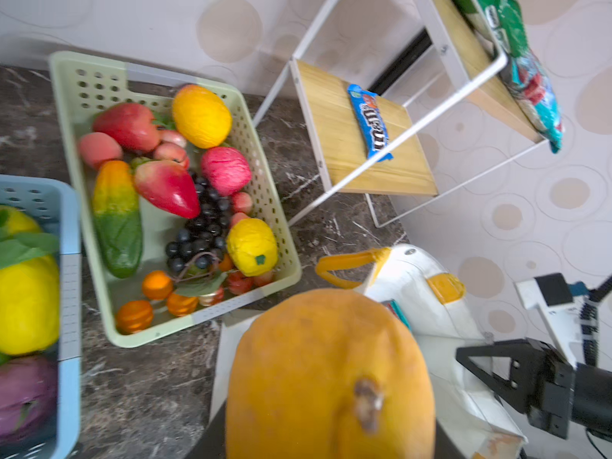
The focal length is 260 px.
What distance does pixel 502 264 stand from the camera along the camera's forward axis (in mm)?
589

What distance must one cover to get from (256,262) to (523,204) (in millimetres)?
585

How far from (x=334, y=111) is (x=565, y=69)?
0.45 m

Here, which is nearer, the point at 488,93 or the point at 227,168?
the point at 488,93

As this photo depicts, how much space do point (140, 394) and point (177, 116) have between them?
31.0cm

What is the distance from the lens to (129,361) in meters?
0.29

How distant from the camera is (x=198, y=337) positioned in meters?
0.34

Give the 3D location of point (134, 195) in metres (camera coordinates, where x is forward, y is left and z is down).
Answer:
(0.308, 0.196, -0.036)

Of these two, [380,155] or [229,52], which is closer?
[380,155]

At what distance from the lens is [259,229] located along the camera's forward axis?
0.34 metres

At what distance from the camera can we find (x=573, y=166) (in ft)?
1.52

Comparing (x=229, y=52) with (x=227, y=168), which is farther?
(x=229, y=52)

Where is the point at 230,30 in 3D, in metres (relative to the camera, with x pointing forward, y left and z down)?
(0.420, 0.119, -0.299)

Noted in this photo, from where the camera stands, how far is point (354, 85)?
0.41 m

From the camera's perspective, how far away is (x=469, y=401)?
1.018 feet

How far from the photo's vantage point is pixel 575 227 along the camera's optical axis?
0.48 metres

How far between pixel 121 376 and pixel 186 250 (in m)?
0.14
